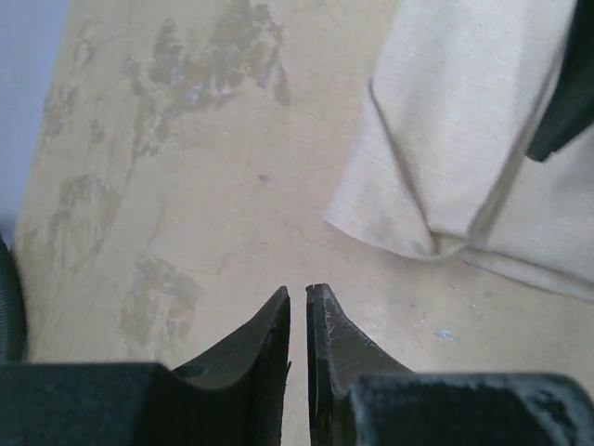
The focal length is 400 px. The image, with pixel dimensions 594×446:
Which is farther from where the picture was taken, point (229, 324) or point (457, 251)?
point (229, 324)

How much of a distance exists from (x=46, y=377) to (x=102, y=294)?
36.8 cm

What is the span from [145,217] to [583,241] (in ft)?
1.030

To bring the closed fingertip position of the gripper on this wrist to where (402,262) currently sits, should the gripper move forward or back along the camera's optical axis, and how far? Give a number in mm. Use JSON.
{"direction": "forward", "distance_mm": 77}

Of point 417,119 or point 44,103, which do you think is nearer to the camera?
point 417,119

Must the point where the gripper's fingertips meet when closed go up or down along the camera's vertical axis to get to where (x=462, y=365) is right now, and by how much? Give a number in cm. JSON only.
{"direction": "down", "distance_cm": 4.8}

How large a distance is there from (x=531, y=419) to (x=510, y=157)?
7.26 inches

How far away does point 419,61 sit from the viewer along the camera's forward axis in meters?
0.215

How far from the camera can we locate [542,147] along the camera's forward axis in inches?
5.69

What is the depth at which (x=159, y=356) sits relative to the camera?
0.319m

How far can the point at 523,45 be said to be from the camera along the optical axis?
199 millimetres

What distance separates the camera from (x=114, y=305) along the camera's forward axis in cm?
35.7

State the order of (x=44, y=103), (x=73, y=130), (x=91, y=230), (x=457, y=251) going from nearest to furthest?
(x=457, y=251), (x=91, y=230), (x=73, y=130), (x=44, y=103)

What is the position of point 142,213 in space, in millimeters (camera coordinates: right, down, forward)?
(-132, -8, 352)

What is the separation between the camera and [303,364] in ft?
0.825

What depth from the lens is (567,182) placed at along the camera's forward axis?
0.174 m

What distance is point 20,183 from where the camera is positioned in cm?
47.1

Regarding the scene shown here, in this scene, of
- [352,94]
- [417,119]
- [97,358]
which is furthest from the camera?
[97,358]

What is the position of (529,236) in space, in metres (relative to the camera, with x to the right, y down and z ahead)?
(0.109, 0.006, 0.179)

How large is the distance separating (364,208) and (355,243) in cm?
3.6

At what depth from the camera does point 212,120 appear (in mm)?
320

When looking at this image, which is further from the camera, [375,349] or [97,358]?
[97,358]

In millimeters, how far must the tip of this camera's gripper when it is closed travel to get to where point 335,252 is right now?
103

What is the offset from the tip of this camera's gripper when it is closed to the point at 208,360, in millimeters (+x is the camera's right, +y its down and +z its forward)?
(-22, 3, -63)

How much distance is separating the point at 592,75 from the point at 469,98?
83mm

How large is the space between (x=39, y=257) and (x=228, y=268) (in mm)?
259

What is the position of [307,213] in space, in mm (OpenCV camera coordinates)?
(7, -6, 263)
